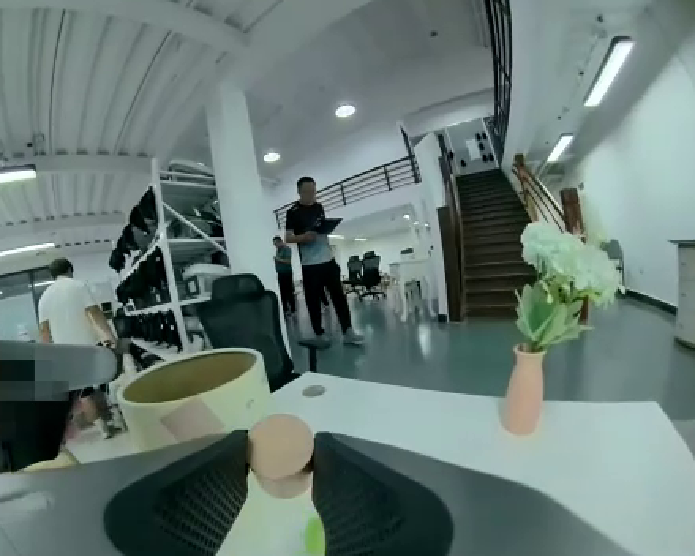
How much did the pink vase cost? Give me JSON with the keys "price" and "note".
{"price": null, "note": "The photo can't show what the vase cost."}
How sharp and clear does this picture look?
Somewhat soft, with wide-angle distortion.
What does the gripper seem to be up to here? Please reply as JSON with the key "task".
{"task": "holding a round, tan object above a white table, perhaps to pick it up or place it"}
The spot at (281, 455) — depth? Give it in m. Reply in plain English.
The distance from the camera to the spot at (281, 455) is 0.08 m.
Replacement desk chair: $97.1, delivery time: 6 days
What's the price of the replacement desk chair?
The replacement desk chair costs $97.1.
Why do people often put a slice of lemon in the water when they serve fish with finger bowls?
The lemon helps get rid of the fishy smell on people's fingers.
